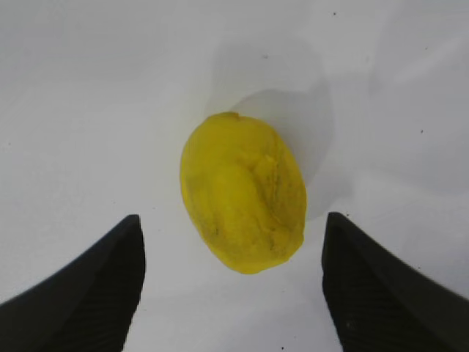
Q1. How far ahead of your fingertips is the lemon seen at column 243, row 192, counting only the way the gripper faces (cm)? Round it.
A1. Estimated 3cm.

